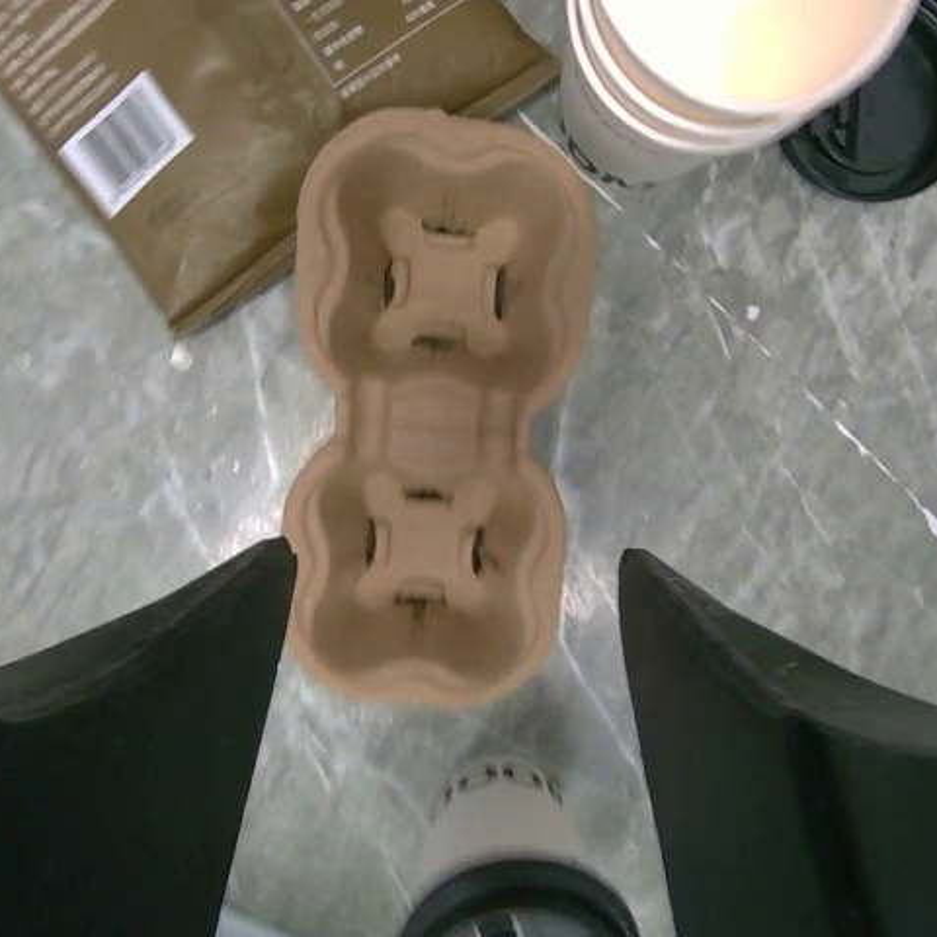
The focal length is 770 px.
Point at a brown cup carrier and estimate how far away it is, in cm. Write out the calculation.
Location: (444, 248)
Edge pixels: (417, 701), (454, 117)
Apparent size = √((454 - 417)² + (701 - 117)²) = 585 px
Real size ≈ 21.3 cm
Distance = focal length · real size / apparent size = 770 · 21.3 / 585 = 28.0 cm
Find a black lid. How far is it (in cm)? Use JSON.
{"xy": [887, 141], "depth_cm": 33.6}
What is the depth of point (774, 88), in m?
0.200
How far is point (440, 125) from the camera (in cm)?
26.4
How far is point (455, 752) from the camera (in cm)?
36.6
